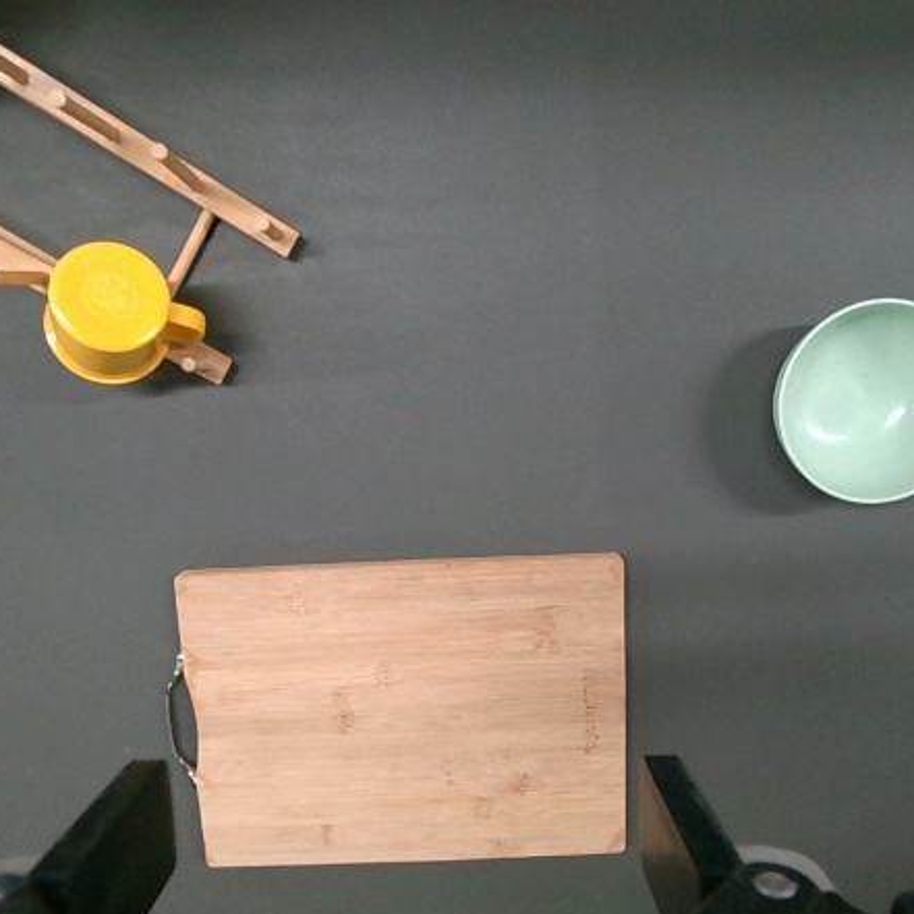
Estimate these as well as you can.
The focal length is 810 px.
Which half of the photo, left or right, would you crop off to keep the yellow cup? right
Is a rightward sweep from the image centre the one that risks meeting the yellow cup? no
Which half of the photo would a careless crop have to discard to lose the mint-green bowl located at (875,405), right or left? right
